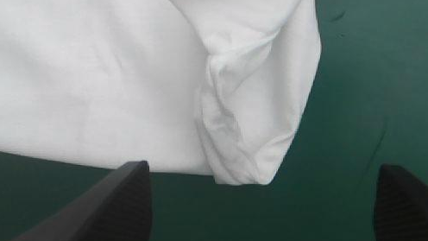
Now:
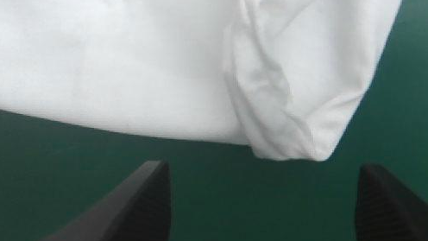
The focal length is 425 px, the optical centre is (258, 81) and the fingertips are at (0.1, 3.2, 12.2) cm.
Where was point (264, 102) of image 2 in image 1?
[222, 138]
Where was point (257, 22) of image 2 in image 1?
[217, 85]
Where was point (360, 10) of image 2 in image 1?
[288, 78]
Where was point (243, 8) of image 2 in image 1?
[209, 76]
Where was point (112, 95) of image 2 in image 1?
[108, 140]
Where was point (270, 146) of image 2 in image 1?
[227, 172]
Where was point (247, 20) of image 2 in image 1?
[211, 83]
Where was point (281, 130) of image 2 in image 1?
[235, 159]
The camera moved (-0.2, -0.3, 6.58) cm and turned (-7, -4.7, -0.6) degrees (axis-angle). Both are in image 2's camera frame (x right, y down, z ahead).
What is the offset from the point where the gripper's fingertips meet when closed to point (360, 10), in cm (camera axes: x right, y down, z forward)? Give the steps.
Same point in image 1: (288, 78)
Lens distortion: small
Without the rotation = (288, 78) rotated by (7, 4.7, 0.6) degrees = (324, 26)
Parallax in x = 324 − 360 = -36 px
Pixels from centre = 324 − 258 = 66 px
Depth = (focal length × move right − pixels from centre × move ahead) ÷ parallax = (425 × (-0.2) − 66 × 6.58) ÷ (-36) = (-85 − 434.28) ÷ (-36) = -519.28 ÷ (-36) = 14.4 cm
Right of the camera = (x − centre x) × depth ÷ focal length = (360 − 258) × 14.4 ÷ 425 = 3.5 cm
Down from the camera = (y − centre y) × depth ÷ focal length = (10 − 81) × 14.4 ÷ 425 = -2.4 cm
From the fingertips = (right, down, depth) − fingertips = (3.5, -2.4, 14.4) − (0.1, 3.2, 12.2) = (3.4, -5.6, 2.2) cm
Between the fingers? no
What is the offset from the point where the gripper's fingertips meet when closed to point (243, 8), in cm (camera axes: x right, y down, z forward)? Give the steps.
Same point in image 1: (209, 76)
Lens distortion: small
Without the rotation = (209, 76) rotated by (7, 4.7, 0.6) degrees = (244, 24)
Parallax in y = 24 − 8 = 16 px
Pixels from centre = 24 − 81 = -57 px
Depth = (focal length × move down − pixels from centre × move ahead) ÷ parallax = (425 × (-0.3) − (-57) × 6.58) ÷ 16 = (-127.5 − (-375.06)) ÷ 16 = 247.56 ÷ 16 = 15.5 cm
Right of the camera = (x − centre x) × depth ÷ focal length = (243 − 258) × 15.5 ÷ 425 = -0.5 cm
Down from the camera = (y − centre y) × depth ÷ focal length = (8 − 81) × 15.5 ÷ 425 = -2.7 cm
From the fingertips = (right, down, depth) − fingertips = (-0.5, -2.7, 15.5) − (0.1, 3.2, 12.2) = (-0.6, -5.9, 3.3) cm
Between the fingers? no
